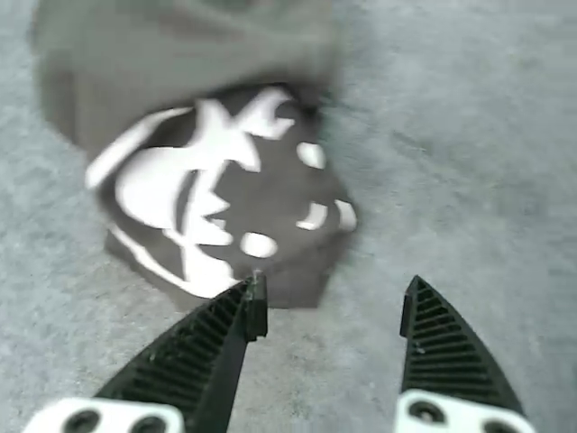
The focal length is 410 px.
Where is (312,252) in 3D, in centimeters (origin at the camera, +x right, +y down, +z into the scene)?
(1.3, 1.6, 16.6)

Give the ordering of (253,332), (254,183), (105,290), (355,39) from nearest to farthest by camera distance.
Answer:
(253,332) < (254,183) < (355,39) < (105,290)

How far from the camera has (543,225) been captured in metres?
0.21

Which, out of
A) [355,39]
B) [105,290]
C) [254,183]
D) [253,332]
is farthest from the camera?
[105,290]

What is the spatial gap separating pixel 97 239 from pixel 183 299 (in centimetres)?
7.3

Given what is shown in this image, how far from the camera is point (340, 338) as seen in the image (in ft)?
0.76

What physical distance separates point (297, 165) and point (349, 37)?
0.07m

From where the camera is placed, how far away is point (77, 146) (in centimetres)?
16.2

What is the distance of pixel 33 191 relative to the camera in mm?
214

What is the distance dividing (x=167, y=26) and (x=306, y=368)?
0.624 ft

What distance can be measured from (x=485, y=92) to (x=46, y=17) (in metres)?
0.18

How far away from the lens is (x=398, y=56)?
18.9 centimetres

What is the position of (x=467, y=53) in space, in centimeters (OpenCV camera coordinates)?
(8.5, -7.3, 18.8)

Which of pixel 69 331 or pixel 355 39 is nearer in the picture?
pixel 355 39

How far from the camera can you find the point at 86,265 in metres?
0.22

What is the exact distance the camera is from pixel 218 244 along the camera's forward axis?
166 millimetres

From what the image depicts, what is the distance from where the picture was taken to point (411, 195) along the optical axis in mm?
208

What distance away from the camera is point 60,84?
140 mm

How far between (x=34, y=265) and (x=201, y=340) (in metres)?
0.17

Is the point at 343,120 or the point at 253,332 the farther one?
the point at 343,120

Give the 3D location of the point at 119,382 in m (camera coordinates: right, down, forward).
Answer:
(-0.032, 0.034, 0.083)

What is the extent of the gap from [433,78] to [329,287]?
0.12 metres

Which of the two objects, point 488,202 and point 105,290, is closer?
point 488,202
